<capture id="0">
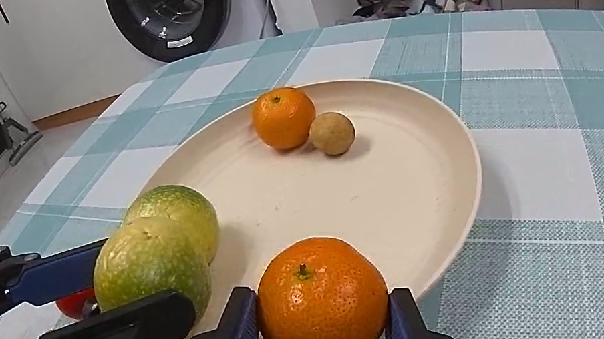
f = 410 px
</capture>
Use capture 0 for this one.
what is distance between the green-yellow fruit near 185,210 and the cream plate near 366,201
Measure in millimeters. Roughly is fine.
92 millimetres

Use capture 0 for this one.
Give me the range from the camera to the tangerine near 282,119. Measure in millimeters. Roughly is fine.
245 millimetres

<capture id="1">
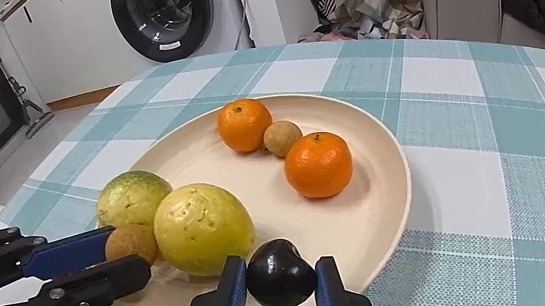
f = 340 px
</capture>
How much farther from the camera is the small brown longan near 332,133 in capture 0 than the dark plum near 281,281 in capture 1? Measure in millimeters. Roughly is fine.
124 millimetres

